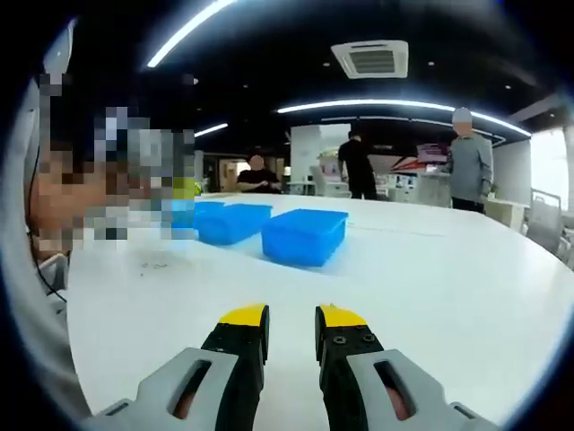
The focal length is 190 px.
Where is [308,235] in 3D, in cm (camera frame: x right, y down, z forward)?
(2.4, 2.6, 26.6)

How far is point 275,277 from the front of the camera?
0.800 ft

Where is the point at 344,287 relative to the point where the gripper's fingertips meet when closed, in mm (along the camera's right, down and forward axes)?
(54, 32, 89)

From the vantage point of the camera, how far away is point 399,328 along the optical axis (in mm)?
135

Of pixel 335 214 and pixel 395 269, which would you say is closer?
pixel 395 269

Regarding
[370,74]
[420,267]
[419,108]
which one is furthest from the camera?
[419,108]

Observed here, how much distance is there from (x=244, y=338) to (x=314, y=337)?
96mm

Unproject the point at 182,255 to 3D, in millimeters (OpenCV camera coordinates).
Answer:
(-201, 70, 301)

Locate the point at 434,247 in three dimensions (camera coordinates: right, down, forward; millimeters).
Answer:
(299, 63, 311)

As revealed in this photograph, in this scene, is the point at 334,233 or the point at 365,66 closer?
the point at 334,233

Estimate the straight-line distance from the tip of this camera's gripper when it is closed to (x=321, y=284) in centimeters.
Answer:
10.7

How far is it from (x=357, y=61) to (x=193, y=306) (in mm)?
2798

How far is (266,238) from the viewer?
0.995 ft

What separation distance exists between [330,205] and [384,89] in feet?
10.337

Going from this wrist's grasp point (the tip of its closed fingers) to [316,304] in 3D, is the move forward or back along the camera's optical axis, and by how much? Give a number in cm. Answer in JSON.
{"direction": "forward", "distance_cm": 5.9}

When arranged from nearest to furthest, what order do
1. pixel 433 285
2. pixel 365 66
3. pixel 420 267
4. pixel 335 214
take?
pixel 433 285
pixel 420 267
pixel 335 214
pixel 365 66

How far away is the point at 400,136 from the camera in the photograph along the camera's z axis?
12.950 ft

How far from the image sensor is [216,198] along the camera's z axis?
1100 millimetres

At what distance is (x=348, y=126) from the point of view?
3807 mm

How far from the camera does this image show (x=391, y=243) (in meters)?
0.354

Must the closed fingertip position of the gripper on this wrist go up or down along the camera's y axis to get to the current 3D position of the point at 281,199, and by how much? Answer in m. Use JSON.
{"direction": "up", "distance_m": 0.148}

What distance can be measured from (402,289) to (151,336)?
0.284 meters

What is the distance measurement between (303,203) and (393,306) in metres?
0.742

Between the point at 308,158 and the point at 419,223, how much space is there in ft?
15.278

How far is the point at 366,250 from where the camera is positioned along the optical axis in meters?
0.330

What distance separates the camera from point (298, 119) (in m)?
4.655

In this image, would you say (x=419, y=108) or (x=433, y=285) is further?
(x=419, y=108)
